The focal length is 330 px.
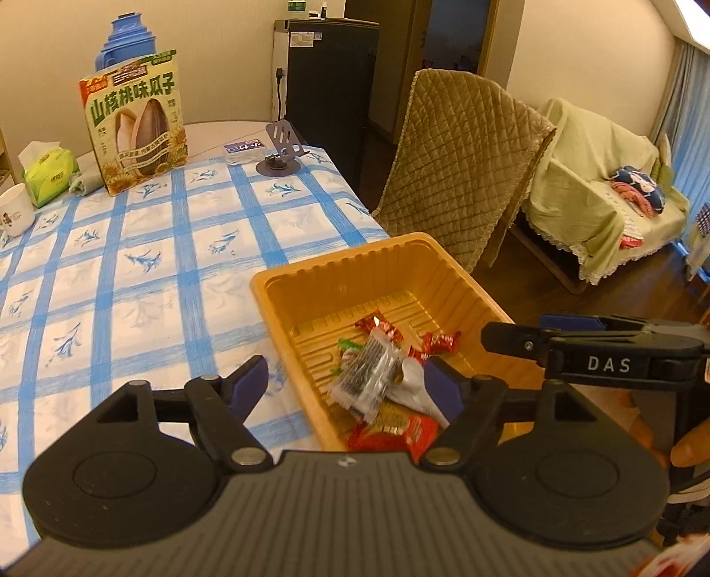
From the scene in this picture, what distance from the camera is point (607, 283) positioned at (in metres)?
1.681

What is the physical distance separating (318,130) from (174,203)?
676 millimetres

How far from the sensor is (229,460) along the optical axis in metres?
0.057

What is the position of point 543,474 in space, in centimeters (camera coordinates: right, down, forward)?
(3.8, 3.8, 4.8)

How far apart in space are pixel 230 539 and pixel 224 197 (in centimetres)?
55.7

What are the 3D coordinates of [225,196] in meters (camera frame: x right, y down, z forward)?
(-0.207, -0.143, 0.528)

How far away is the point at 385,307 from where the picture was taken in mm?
385

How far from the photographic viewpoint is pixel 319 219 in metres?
0.501

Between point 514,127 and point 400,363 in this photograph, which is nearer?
point 400,363

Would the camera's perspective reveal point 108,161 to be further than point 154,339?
Yes

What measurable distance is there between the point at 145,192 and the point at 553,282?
191.9cm

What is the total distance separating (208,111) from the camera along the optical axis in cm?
109.9

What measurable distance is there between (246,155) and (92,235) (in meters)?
0.340

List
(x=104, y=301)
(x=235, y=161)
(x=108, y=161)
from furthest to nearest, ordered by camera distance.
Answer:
(x=235, y=161), (x=108, y=161), (x=104, y=301)

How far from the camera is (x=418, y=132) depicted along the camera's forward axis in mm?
864

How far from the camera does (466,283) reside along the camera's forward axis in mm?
336

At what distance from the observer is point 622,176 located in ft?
5.964

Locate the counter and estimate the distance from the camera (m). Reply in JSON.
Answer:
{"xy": [133, 266], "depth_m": 0.391}
